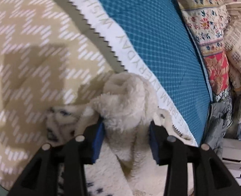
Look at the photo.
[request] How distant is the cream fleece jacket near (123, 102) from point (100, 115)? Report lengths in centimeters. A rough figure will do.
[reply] 3 centimeters
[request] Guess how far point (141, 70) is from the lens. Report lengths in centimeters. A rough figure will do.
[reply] 21 centimeters
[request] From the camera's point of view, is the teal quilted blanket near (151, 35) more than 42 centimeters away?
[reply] no
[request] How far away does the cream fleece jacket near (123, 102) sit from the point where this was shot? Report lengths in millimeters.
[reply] 106 millimeters
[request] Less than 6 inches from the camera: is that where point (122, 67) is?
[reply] no
